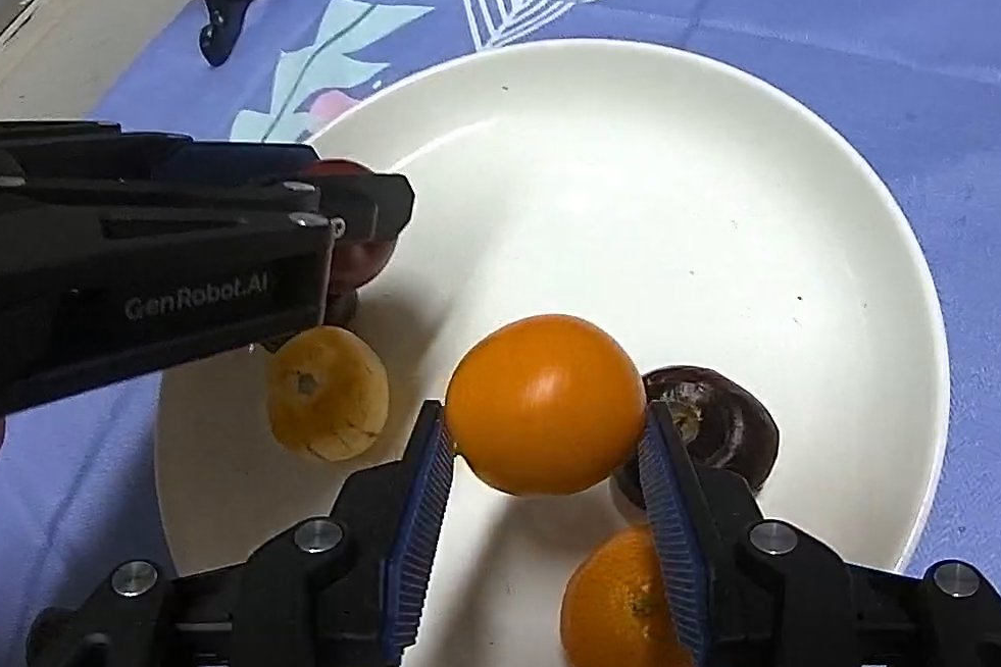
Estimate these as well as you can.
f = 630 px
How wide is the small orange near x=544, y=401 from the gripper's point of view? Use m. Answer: About 0.034 m.
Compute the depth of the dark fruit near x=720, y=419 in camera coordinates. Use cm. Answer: About 15.4 cm.
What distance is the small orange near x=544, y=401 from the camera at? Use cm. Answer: About 10.2 cm.
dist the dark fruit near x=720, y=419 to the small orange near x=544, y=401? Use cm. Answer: About 7.1 cm.
